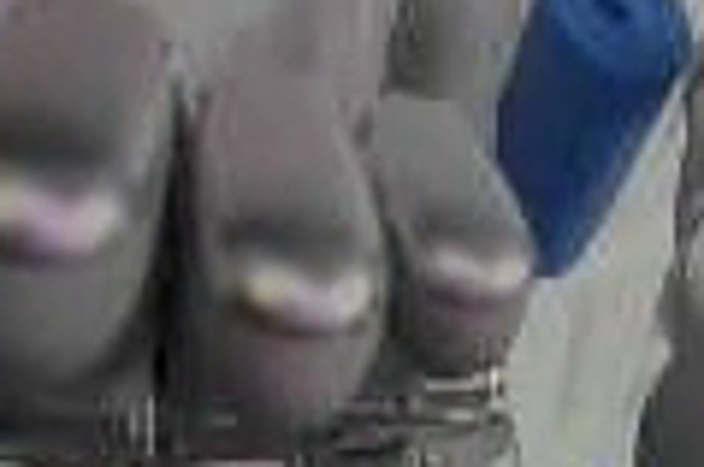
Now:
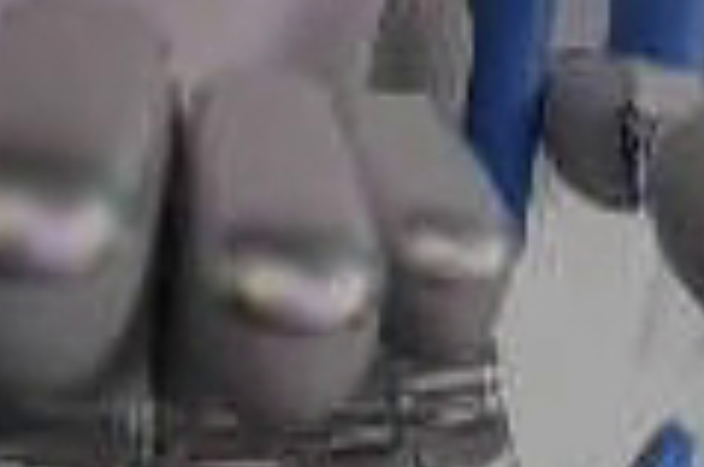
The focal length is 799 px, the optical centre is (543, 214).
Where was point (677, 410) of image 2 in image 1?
[604, 460]
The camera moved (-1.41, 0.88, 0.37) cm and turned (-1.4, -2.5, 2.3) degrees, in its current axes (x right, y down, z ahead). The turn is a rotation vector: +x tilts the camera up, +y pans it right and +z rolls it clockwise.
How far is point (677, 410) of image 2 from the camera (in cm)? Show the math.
In image 1: (604, 460)
Lens distortion: too large to triangulate
Depth by eye ≈ 34.8 cm
